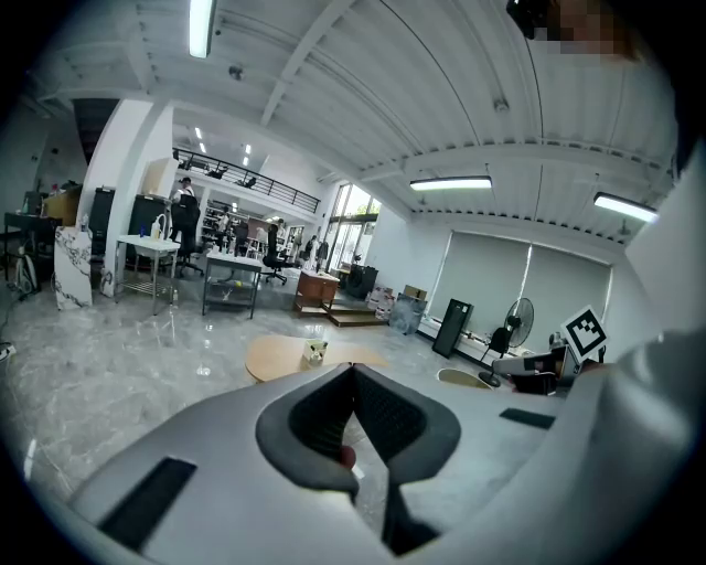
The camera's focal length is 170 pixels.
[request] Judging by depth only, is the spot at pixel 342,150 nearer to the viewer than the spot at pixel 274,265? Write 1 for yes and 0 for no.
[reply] 1
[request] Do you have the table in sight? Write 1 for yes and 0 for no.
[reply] 1
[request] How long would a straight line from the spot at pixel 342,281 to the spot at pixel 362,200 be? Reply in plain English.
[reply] Around 10.2 ft.
